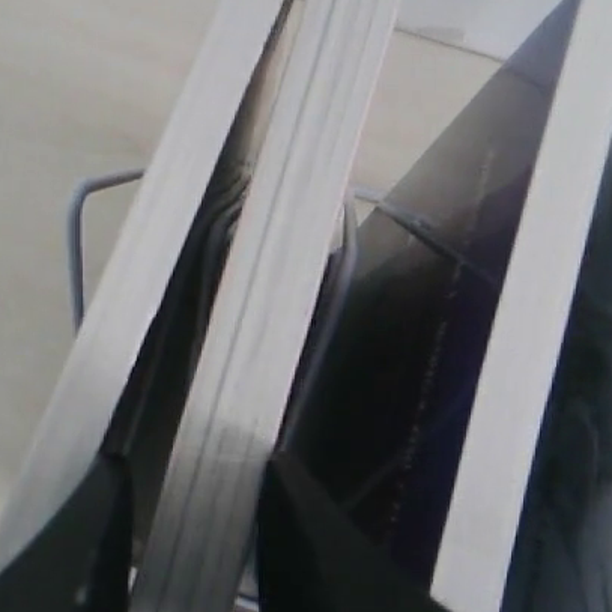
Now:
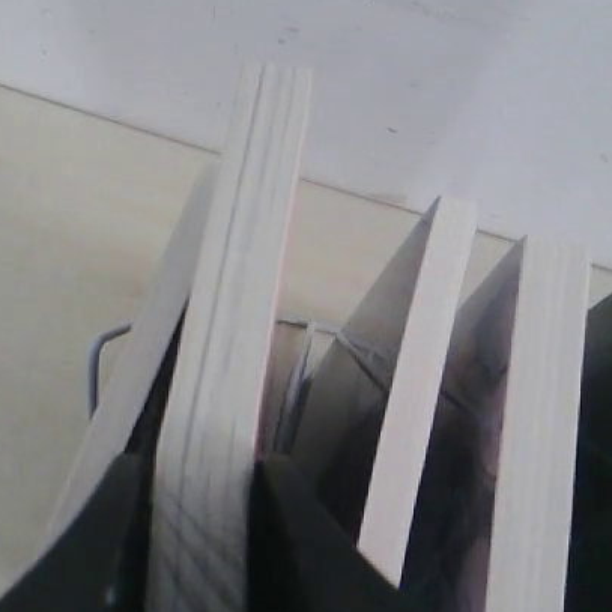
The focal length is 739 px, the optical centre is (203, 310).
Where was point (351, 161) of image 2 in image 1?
out of view
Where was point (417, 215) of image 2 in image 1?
[471, 53]
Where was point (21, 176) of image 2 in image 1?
out of view
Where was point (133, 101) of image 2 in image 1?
out of view
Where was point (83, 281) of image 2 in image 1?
[66, 135]
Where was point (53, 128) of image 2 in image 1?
out of view
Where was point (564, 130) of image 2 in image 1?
out of view
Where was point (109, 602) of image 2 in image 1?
on the gripper
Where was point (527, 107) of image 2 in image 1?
out of view
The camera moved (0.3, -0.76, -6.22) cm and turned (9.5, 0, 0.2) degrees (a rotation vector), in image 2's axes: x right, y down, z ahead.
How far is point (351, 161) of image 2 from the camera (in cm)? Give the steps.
In image 1: out of view, so can't triangulate
Estimated depth ~ 43.2 cm
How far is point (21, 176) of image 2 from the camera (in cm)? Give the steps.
In image 1: out of view, so can't triangulate
Estimated depth ~ 46.9 cm
